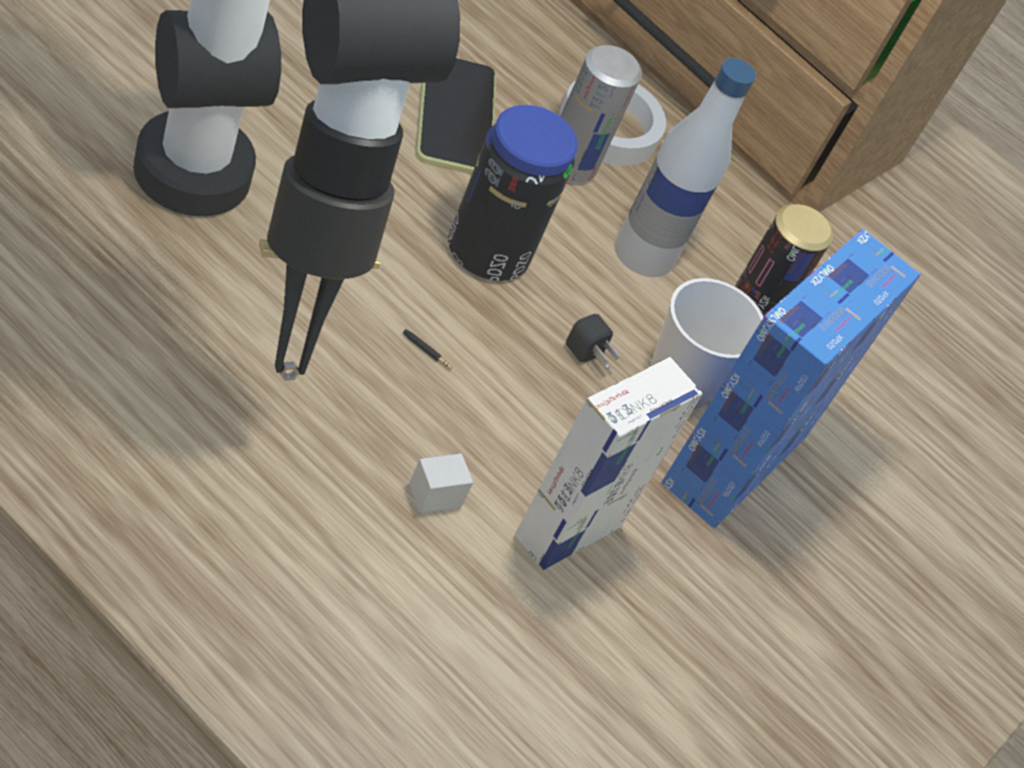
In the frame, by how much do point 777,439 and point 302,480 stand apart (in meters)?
0.37

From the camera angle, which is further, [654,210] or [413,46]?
[654,210]

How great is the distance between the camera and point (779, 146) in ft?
5.67

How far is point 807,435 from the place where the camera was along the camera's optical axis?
1.57 meters

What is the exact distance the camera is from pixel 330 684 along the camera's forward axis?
1.29 meters

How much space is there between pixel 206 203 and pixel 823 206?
619 millimetres

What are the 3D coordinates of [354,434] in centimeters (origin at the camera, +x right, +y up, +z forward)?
(-12.6, -4.1, 143.3)

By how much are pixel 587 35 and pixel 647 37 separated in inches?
2.84

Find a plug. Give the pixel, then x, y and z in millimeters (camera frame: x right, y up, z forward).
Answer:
[425, 348], at (-73, 30, 1502)

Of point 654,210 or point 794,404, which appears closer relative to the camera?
point 794,404

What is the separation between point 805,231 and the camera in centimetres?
153.5

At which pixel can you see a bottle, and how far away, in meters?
[683, 177], 1.544 meters

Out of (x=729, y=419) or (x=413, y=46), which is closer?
(x=413, y=46)

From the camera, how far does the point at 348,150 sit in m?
1.21

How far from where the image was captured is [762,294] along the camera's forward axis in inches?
62.13

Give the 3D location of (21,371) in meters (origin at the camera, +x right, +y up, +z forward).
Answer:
(-0.378, 0.010, 1.377)

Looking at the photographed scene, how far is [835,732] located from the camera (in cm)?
139.1

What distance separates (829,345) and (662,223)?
0.30m

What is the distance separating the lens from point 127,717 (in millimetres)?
2180
